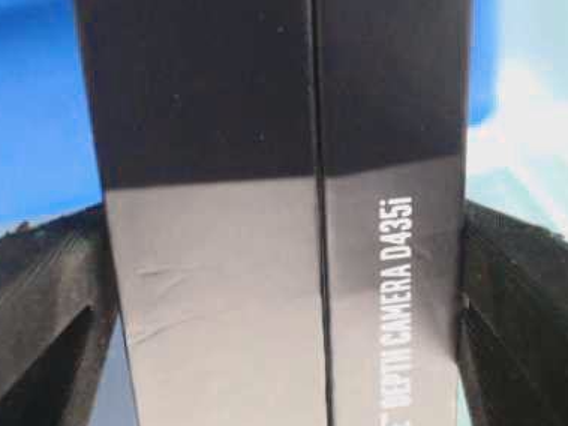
Q: In this image, is point <33, 383> over 80 millimetres away from the camera?
A: No B: Yes
A: B
Q: Say whether point <417, 393> is located less than 110 millimetres from the camera that shot this.
A: No B: Yes
A: A
Q: Estimate how far from the lens point <260, 374> is.
A: 142 millimetres B: 73 millimetres C: 19 millimetres D: 37 millimetres
A: A
Q: Taking 56 millimetres as the threshold, is point <559, 281> beyond it from the camera?
A: No B: Yes
A: B
